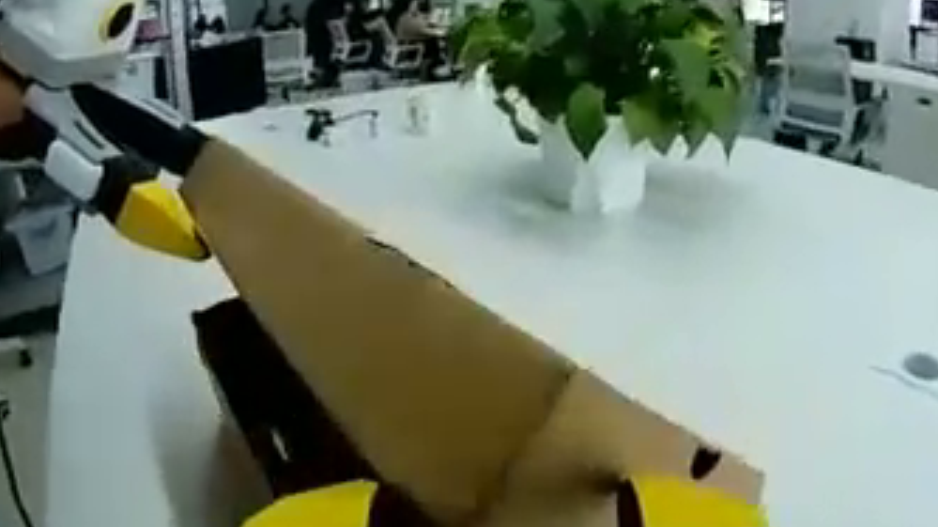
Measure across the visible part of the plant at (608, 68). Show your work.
Real size: about 34.9 cm
Opposite edges: (458, 55), (745, 81)
Size in pixels = sqrt((745 - 458)^2 + (81 - 55)^2) = 288 px
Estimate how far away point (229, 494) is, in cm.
30.4
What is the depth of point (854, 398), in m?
0.369
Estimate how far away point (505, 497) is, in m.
0.099
